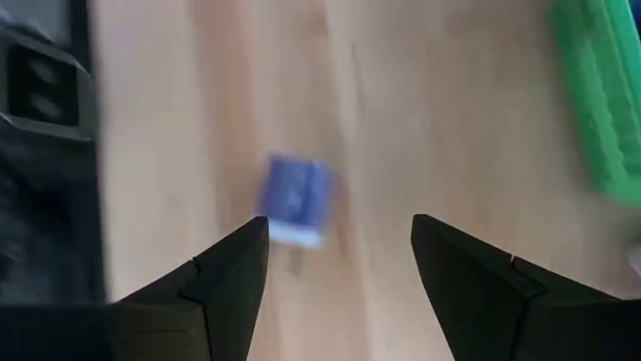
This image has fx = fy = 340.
Compare the depth of the spot at pixel (562, 89) and the spot at pixel (143, 157). Which is farther? Answer in a sentence.

Of the spot at pixel (562, 89) and the spot at pixel (143, 157), the more distant from the viewpoint is the spot at pixel (143, 157).

What's the 3D distance the spot at pixel (359, 202) to the spot at pixel (227, 27)? I need it in cm. Roughly is fine. Answer in a sentence.

The distance of the spot at pixel (359, 202) from the spot at pixel (227, 27) is about 12 cm.

Distance between the spot at pixel (562, 89) and the spot at pixel (460, 129) please
I need it in cm. Roughly is fine. Answer in a sentence.

The spot at pixel (460, 129) lies at a distance from the spot at pixel (562, 89) of about 5 cm.

What distance is the spot at pixel (117, 238) from the camera at? I need it in cm. Roughly is fine. Answer in a sentence.

The spot at pixel (117, 238) lies at roughly 19 cm from the camera.

Does the camera see the spot at pixel (227, 27) from a shorter distance than the spot at pixel (460, 129)?

No.

